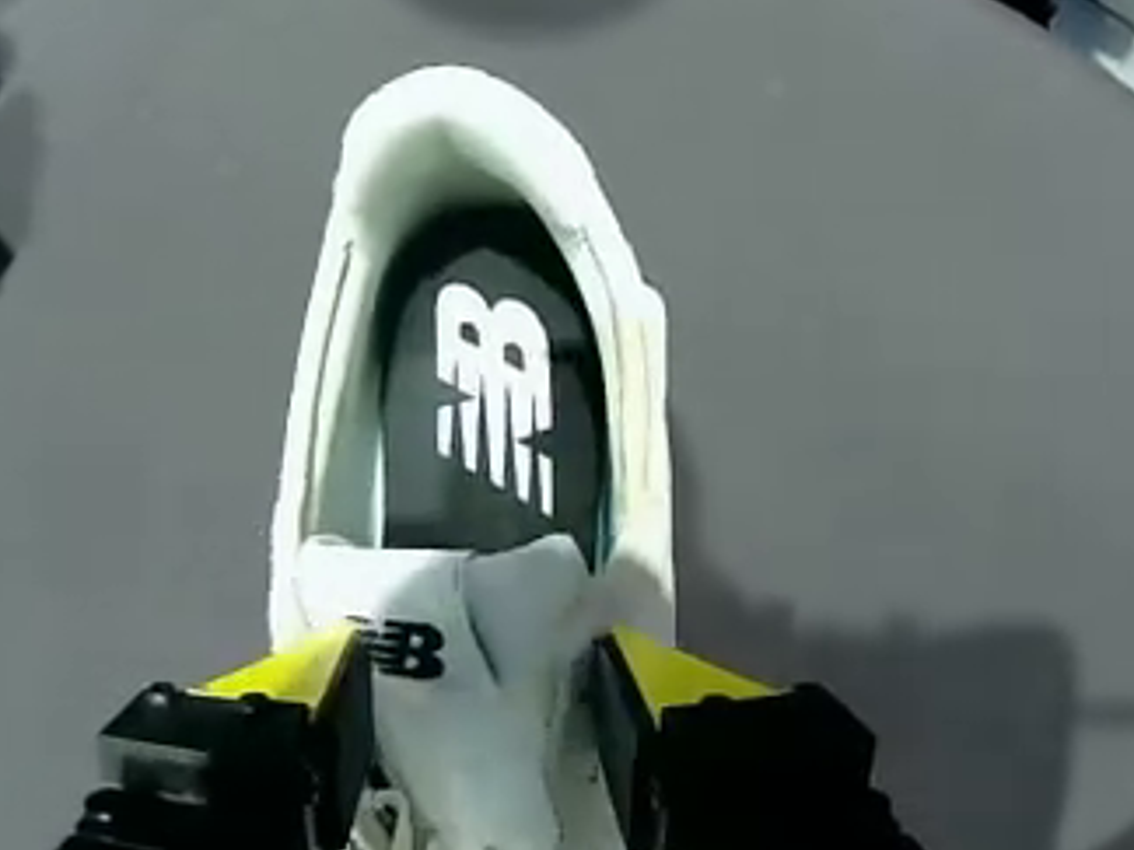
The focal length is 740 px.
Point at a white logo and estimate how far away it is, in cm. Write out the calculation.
Pixel: (491, 351)
Opposite edges: (458, 399), (549, 397)
Apparent size = sqrt((549 - 458)^2 + (399 - 397)^2) = 91 px
Real size: about 2.4 cm
Depth = focal length * real size / apparent size = 740 * 2.4 / 91 = 19.5 cm
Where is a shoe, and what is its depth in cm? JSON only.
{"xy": [477, 505], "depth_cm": 19.2}
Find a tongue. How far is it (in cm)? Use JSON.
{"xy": [477, 631], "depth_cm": 11.8}
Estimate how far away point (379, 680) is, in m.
0.116
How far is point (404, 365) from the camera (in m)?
0.196
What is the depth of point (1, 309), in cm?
25.3
